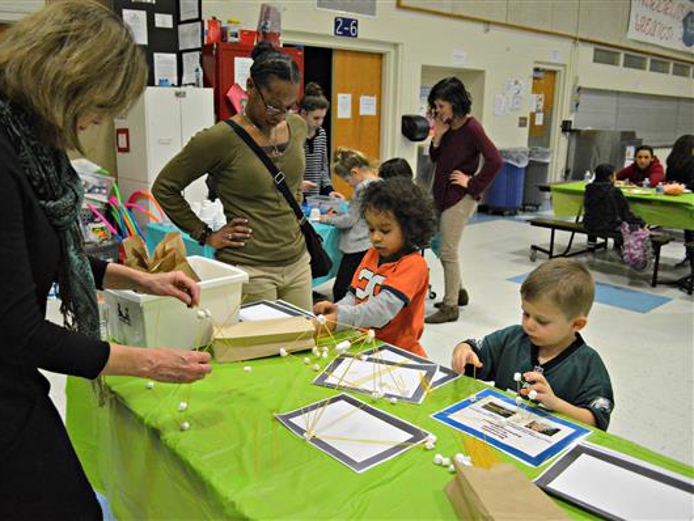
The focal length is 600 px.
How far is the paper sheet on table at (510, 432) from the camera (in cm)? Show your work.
Edges: (432, 415), (589, 432)
Physical size ~ 35.5 cm
Size in the image = sqrt((589 - 432)**2 + (432 - 415)**2) = 158 px
Distance from the camera = focal length * physical size / size in the image = 600 * 35.5 / 158 = 134.8 cm
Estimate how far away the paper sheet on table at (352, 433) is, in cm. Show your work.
Edges: (275, 416), (430, 436)
Physical size ~ 34.6 cm
Size in the image = sqrt((430 - 275)**2 + (436 - 416)**2) = 156 px
Distance from the camera = focal length * physical size / size in the image = 600 * 34.6 / 156 = 133.1 cm
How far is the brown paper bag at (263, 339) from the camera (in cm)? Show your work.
Edges: (211, 344), (315, 332)
Physical size ~ 30.1 cm
Size in the image = sqrt((315 - 211)**2 + (344 - 332)**2) = 105 px
Distance from the camera = focal length * physical size / size in the image = 600 * 30.1 / 105 = 172.0 cm
